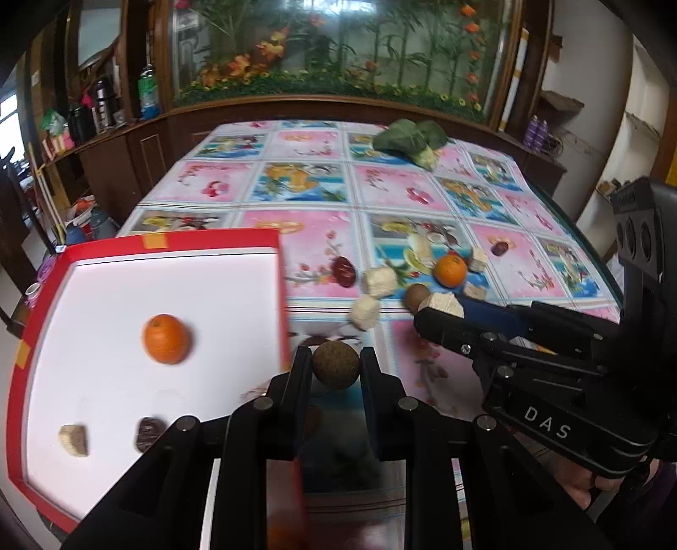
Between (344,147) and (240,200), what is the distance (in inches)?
10.22

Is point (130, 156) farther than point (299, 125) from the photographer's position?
Yes

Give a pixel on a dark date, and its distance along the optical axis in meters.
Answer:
[148, 433], 0.106 meters

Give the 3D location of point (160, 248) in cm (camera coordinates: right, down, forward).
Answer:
(-16.8, -3.6, 20.8)

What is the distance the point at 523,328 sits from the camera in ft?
0.406

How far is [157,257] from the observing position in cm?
21.3

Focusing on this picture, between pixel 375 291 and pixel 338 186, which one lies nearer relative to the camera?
pixel 375 291

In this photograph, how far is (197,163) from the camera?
14.32 inches

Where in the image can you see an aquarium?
(338,51)

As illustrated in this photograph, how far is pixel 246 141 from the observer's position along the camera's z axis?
44.8 centimetres

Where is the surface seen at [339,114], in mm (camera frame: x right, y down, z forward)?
(21, -828, 1060)

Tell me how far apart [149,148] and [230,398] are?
145.1cm

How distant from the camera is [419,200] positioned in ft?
1.112

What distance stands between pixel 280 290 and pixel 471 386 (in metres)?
0.162

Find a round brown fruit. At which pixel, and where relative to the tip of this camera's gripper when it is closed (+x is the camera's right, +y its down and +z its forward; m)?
[336, 364], offset (0.001, 0.001, -0.017)

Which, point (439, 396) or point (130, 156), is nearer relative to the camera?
point (439, 396)

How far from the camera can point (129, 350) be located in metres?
0.149

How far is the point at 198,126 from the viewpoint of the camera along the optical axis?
1007 mm

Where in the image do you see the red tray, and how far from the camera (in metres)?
[168, 243], 0.206 metres

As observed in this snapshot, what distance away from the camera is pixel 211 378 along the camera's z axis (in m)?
0.153

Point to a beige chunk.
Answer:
(74,441)

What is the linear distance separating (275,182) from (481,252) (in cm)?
28.0
